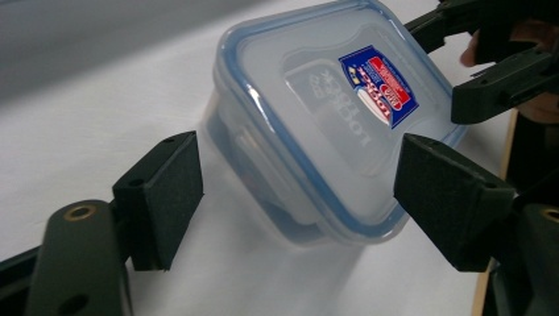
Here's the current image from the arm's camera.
| further back: the spot at pixel column 116, row 152 or the spot at pixel column 183, row 66 | the spot at pixel column 183, row 66 |
| estimated depth of the spot at pixel column 547, row 148 | 0.31 m |
| distant one of the spot at pixel column 92, row 148, the spot at pixel column 182, row 163 | the spot at pixel column 92, row 148 |
| Euclidean the spot at pixel column 116, row 152–the spot at pixel column 243, row 292 | 0.08 m |
| closer: the spot at pixel column 243, row 292 or the spot at pixel column 443, row 210 | the spot at pixel column 443, row 210 |
| 3D dist the spot at pixel column 547, row 148 to the spot at pixel column 92, row 148 | 0.41 m |
